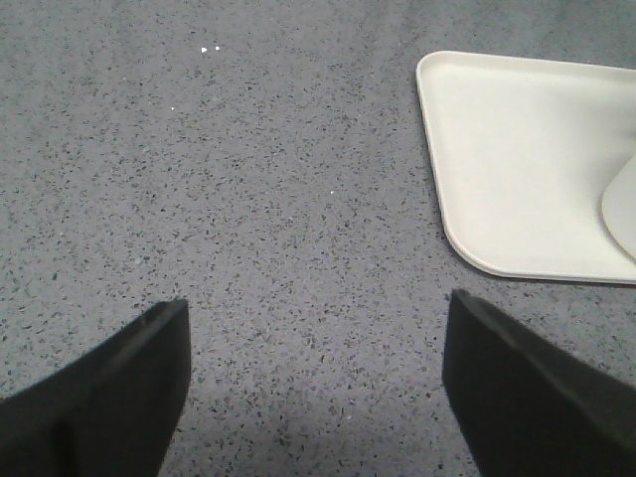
For the point at <155, 149> versus the point at <254, 272>, the deeper object is the point at <155, 149>.
The distance between the camera and the point at <142, 65> comes out to 14.9 inches.
Of the point at <477, 237> and the point at <395, 358>, the one in front from the camera's view is the point at <395, 358>.
A straight line from the point at <155, 149> to the point at <485, 415> would be 11.2 inches long.
